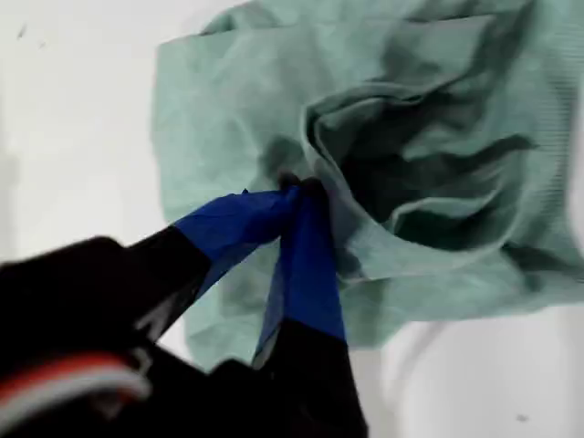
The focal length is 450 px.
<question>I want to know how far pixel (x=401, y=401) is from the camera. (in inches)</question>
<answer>9.0 in.</answer>
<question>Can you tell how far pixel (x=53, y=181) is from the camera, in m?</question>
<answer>0.290 m.</answer>
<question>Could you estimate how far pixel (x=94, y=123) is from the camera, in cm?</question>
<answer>27.4 cm.</answer>
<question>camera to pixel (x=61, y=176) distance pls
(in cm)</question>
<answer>28.7 cm.</answer>
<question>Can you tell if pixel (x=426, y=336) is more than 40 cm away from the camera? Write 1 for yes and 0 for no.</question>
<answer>0</answer>
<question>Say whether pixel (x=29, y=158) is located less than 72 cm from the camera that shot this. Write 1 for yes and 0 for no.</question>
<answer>1</answer>
